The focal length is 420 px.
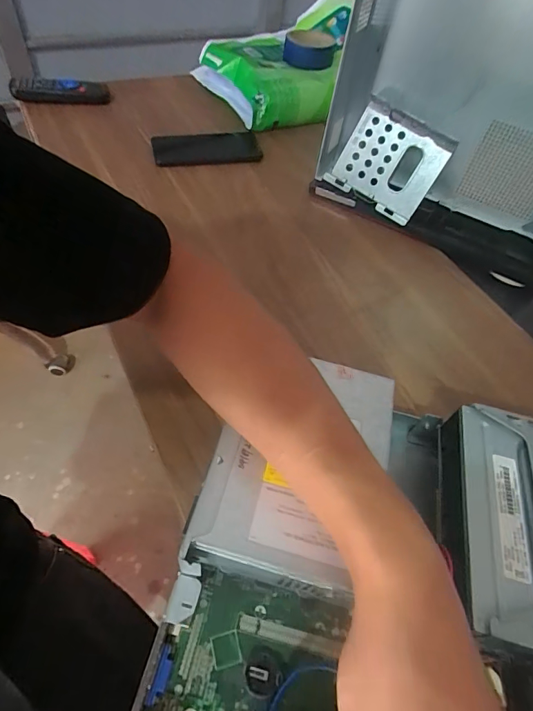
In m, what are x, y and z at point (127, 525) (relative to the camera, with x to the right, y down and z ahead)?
(-0.331, 0.404, 0.987)

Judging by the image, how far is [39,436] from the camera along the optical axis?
3.568 ft

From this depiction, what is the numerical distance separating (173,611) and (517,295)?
533 mm

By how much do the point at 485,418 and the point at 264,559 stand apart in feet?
0.624

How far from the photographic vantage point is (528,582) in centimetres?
23.9

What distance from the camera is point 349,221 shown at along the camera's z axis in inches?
22.57

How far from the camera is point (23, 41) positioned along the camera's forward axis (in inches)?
40.14

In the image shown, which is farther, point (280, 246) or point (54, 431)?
point (54, 431)

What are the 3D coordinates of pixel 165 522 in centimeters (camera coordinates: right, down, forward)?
(-24.1, 39.9, 99.1)

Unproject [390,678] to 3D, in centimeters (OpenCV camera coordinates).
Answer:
(4.9, 12.8, 16.4)

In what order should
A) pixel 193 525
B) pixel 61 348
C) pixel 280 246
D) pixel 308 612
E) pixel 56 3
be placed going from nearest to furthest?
pixel 193 525, pixel 308 612, pixel 280 246, pixel 56 3, pixel 61 348

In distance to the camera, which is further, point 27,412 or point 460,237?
point 27,412

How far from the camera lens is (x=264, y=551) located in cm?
23.2

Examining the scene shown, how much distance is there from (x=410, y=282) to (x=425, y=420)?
0.207 meters

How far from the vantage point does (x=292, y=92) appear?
28.00 inches

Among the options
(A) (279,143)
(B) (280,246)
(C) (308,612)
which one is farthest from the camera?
(A) (279,143)

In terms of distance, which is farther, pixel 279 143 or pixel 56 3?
pixel 56 3

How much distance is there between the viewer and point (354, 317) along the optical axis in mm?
466

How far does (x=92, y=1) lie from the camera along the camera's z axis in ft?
3.311

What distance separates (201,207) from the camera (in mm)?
564

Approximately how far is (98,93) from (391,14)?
1.542ft

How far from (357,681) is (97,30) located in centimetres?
140.4

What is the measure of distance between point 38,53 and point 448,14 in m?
0.995
